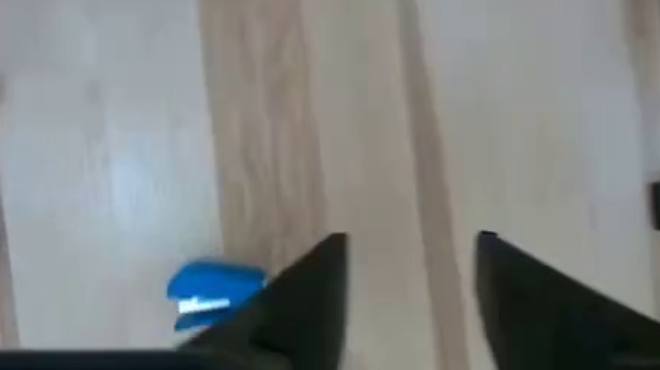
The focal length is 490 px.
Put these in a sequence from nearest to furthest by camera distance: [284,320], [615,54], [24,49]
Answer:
[284,320]
[24,49]
[615,54]

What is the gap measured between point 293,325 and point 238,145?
16.1cm

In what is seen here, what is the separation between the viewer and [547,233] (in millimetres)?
232

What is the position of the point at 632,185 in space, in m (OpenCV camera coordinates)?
(0.155, 0.001, 0.235)

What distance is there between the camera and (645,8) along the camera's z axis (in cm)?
23.2

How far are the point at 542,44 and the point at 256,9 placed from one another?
0.14m

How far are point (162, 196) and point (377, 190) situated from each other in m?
0.10

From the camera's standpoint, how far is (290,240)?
22.2cm

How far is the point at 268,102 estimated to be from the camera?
0.22 m

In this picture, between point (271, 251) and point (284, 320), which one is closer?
point (284, 320)

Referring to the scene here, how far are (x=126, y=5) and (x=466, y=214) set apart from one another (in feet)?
0.59

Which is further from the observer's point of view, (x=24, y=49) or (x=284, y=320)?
(x=24, y=49)

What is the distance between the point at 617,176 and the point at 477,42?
10.0 centimetres

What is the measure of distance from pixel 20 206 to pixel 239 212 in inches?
3.53

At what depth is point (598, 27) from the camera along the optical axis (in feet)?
0.76

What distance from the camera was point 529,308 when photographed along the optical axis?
7.6cm

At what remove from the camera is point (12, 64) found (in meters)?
0.21

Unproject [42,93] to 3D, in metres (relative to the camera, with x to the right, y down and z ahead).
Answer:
(-0.120, -0.039, 0.211)

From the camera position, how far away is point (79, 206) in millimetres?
214

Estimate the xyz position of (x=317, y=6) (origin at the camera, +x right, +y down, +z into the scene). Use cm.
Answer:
(-0.5, -8.1, 21.9)

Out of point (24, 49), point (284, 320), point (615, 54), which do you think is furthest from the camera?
point (615, 54)

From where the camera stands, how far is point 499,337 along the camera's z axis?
8.9 cm
